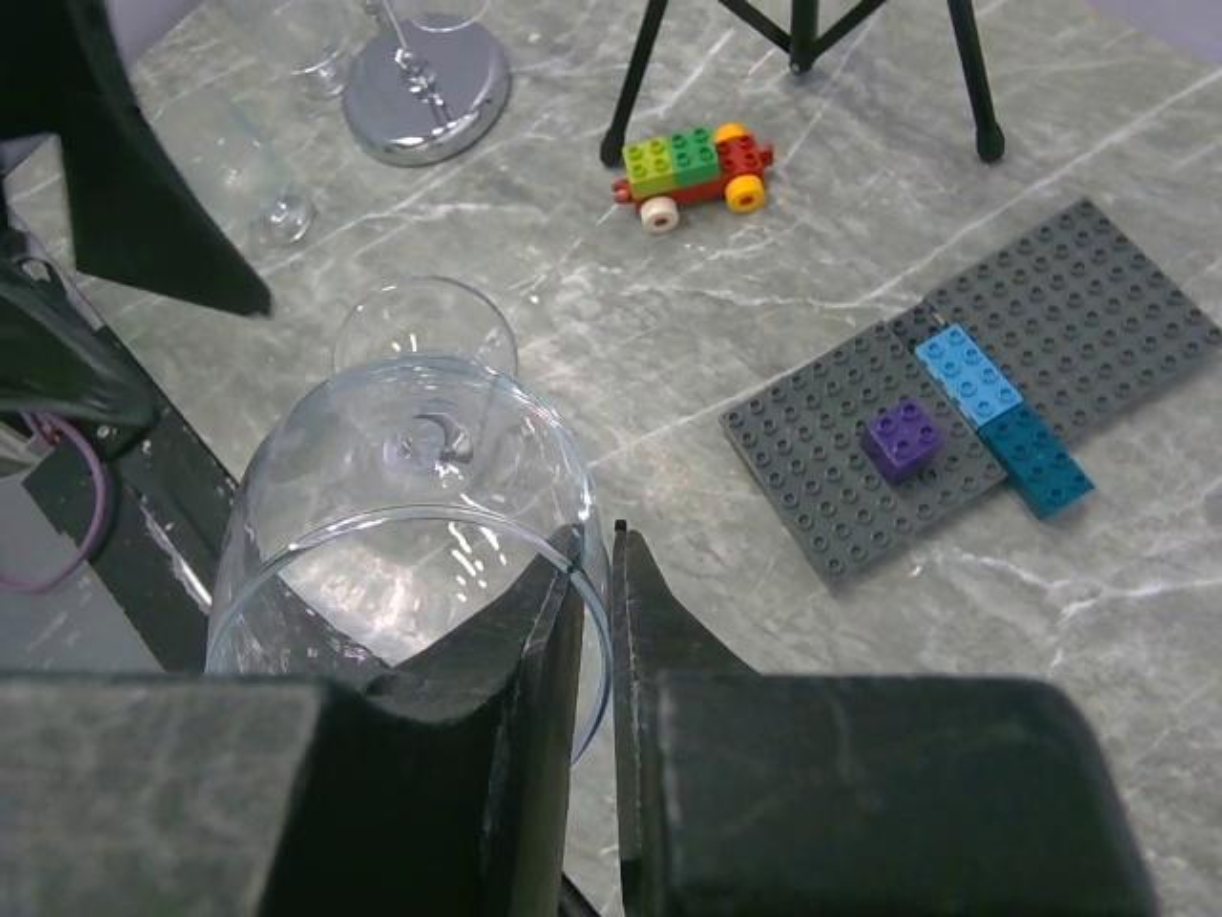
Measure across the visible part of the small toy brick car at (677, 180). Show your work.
Real size ≈ 11.7 cm
Endpoints: (616, 195), (772, 158)
Size in the image = √((772 − 616)² + (195 − 158)²) = 160 px
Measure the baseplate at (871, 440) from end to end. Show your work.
Real size ≈ 12.9 cm
Endpoints: (772, 504), (943, 395)
Size in the image = √((943 − 772)² + (504 − 395)²) = 203 px
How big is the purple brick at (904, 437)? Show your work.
Real size ≈ 4.1 cm
Endpoints: (872, 462), (930, 418)
Size in the image = √((930 − 872)² + (462 − 418)²) = 73 px
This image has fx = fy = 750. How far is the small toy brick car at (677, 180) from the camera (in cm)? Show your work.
Distance = focal length × real size ÷ size in the image = 750 × 11.7 ÷ 160 = 54.8 cm
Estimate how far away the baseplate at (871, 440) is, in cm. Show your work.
Distance = focal length × real size ÷ size in the image = 750 × 12.9 ÷ 203 = 47.7 cm
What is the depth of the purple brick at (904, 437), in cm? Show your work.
Distance = focal length × real size ÷ size in the image = 750 × 4.1 ÷ 73 = 42.1 cm
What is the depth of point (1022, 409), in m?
0.448
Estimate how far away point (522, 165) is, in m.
0.608
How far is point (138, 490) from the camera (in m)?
0.575
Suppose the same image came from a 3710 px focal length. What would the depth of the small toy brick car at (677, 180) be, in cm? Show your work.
Distance = focal length × real size ÷ size in the image = 3710 × 11.7 ÷ 160 = 271.3 cm
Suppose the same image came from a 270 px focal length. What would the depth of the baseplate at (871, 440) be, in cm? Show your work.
Distance = focal length × real size ÷ size in the image = 270 × 12.9 ÷ 203 = 17.2 cm
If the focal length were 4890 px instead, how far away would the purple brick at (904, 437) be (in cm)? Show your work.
Distance = focal length × real size ÷ size in the image = 4890 × 4.1 ÷ 73 = 274.6 cm
